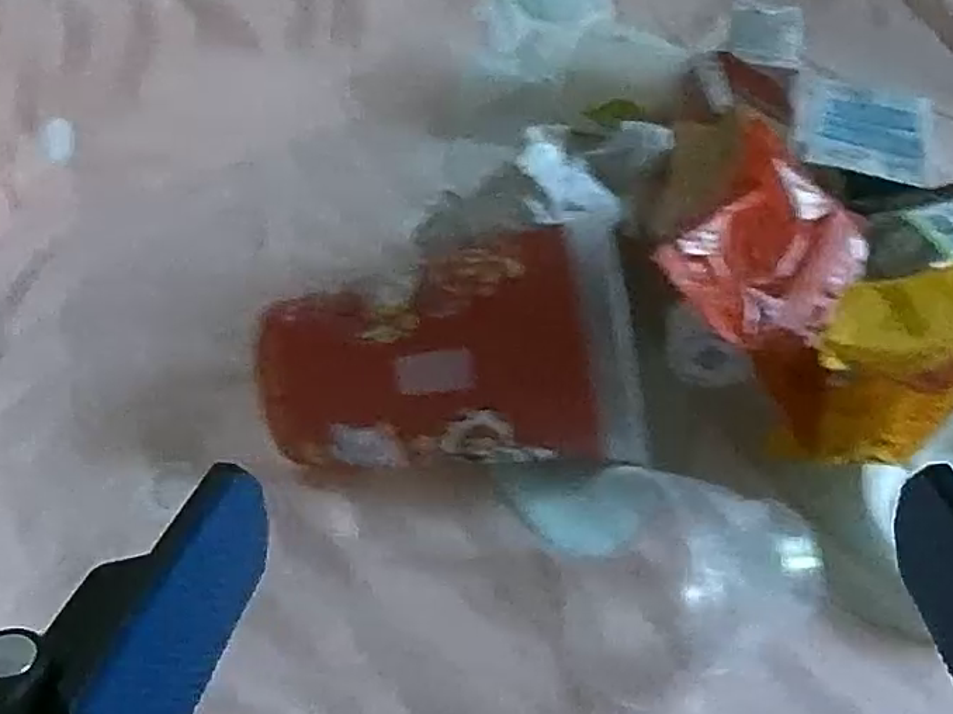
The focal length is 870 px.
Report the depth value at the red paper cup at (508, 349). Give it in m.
I'd say 0.25 m.
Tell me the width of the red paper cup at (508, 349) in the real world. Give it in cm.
Approximately 6 cm.
